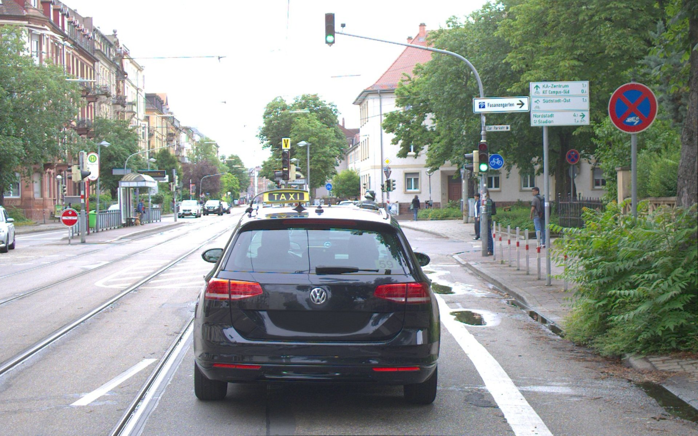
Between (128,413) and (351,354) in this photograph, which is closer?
(351,354)

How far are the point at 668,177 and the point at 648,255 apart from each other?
1261cm

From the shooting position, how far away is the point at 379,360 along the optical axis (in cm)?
802

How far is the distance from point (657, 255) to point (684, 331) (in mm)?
1302

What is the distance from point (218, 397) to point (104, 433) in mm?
813

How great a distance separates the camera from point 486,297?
20.6 meters

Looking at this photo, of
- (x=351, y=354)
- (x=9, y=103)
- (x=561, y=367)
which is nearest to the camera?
(x=351, y=354)

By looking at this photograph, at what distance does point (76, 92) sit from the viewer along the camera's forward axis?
255 ft

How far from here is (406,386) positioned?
26.6 ft

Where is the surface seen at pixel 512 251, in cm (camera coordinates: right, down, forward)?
(380, 86, 2858)

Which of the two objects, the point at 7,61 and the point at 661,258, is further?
the point at 7,61

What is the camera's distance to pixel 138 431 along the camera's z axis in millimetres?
8082

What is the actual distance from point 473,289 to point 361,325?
1418 cm

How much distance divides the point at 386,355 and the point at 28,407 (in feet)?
9.30

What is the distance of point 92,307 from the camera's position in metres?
17.4

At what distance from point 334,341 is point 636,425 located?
2379mm

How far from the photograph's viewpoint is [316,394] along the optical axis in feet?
26.6

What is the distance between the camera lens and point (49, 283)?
2292 centimetres

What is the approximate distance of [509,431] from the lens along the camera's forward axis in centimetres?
844

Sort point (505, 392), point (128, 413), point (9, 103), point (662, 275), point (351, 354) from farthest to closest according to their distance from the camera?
point (9, 103) > point (662, 275) > point (505, 392) > point (128, 413) > point (351, 354)

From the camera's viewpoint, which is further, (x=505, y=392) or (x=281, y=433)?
(x=505, y=392)

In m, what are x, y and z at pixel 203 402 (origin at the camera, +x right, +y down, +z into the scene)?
(-0.94, 1.23, 8.16)

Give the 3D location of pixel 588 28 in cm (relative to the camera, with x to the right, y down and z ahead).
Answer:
(773, -588, 3984)
